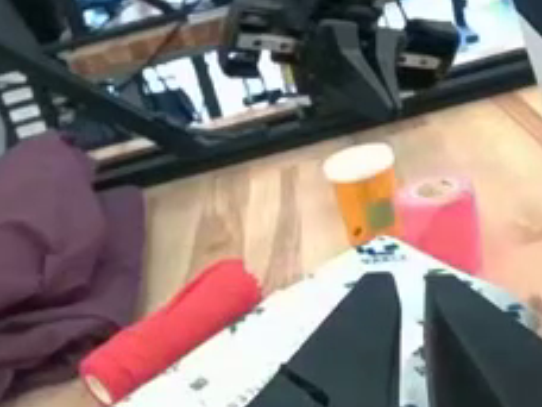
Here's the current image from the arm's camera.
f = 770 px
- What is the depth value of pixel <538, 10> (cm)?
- 28.4 centimeters.
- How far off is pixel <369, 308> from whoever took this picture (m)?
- 0.092 meters.
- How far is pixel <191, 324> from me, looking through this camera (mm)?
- 439 millimeters.
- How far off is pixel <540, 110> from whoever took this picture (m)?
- 0.643 meters.
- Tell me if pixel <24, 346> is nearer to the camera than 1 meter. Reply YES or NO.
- YES.
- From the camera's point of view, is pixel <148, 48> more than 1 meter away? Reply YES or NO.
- YES.
